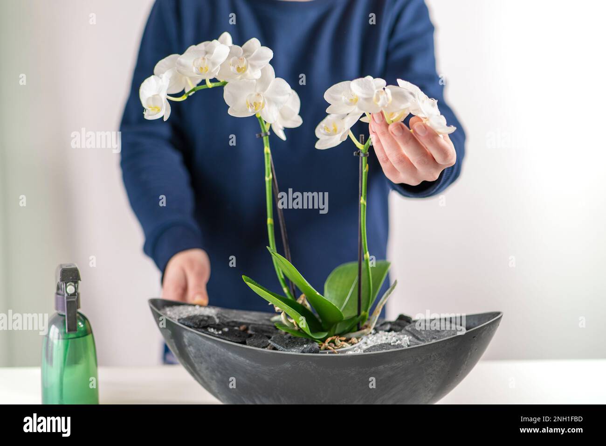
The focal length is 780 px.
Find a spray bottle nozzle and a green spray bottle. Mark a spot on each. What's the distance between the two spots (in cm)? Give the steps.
Spray bottle nozzle: pixel (68, 294), depth: about 98.9 cm
Green spray bottle: pixel (68, 347), depth: about 100.5 cm
Offset across the image: about 7.1 cm
Depth offset = 100.5 - 98.9 = 1.6 cm
Distance = sqrt(offset across the image^2 + depth offset^2) = sqrt(7.1^2 + 1.6^2) = 7.3 cm
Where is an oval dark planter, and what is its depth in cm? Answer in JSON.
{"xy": [328, 369], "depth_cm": 93.0}
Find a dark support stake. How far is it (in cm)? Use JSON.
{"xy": [360, 245], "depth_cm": 105.4}
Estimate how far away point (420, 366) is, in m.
0.936
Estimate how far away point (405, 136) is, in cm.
94.1
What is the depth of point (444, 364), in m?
0.946
